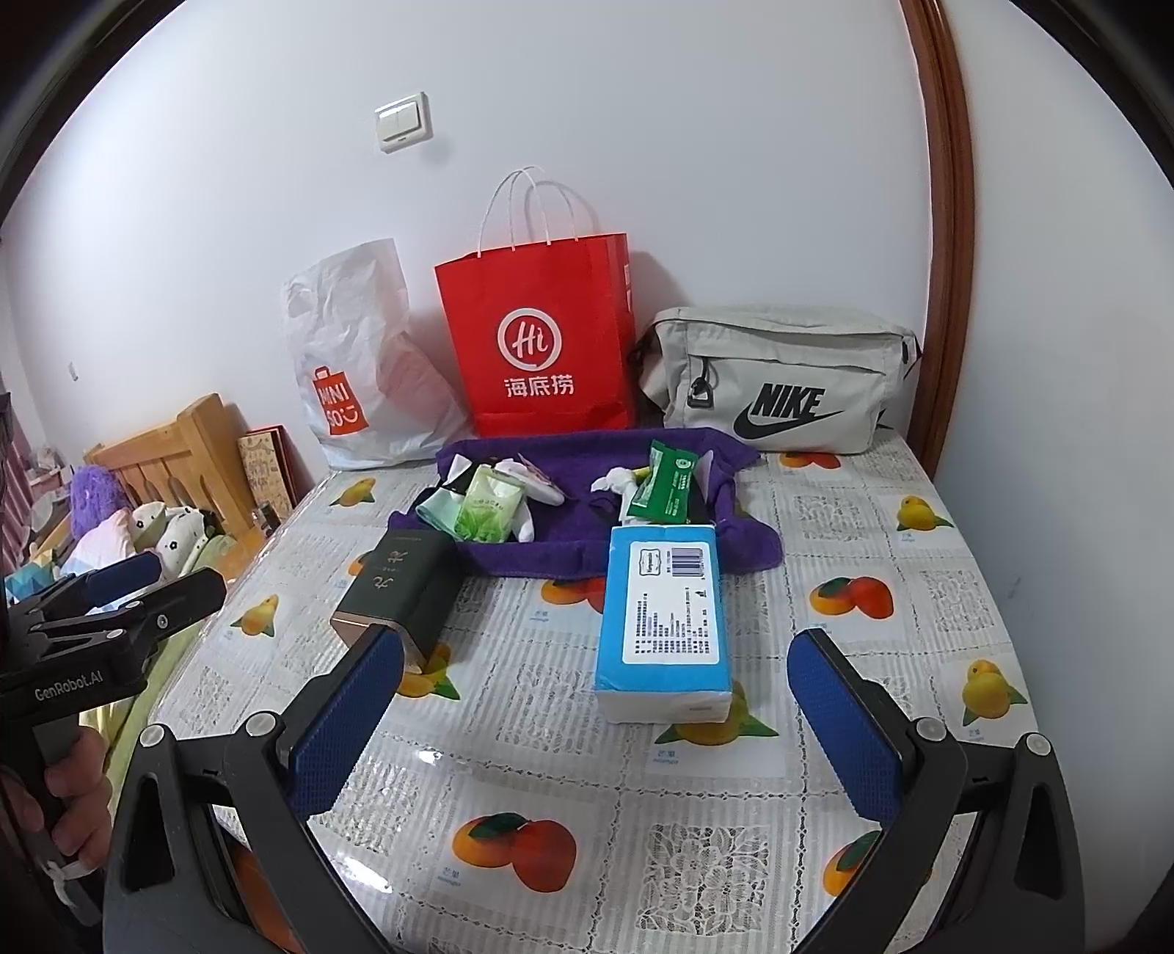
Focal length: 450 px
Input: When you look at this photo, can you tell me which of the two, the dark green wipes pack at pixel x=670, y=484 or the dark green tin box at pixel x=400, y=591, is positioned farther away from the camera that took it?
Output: The dark green wipes pack sits farther back.
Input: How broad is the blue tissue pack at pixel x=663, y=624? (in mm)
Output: 88 millimeters
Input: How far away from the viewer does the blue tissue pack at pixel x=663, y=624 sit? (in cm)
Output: Estimated at 30.3 centimeters.
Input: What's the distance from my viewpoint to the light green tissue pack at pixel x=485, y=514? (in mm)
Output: Around 443 millimeters.
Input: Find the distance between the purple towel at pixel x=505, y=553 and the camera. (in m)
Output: Its depth is about 0.417 meters.
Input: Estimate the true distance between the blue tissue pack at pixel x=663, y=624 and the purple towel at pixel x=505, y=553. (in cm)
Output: Straight line: 17.8 centimeters.
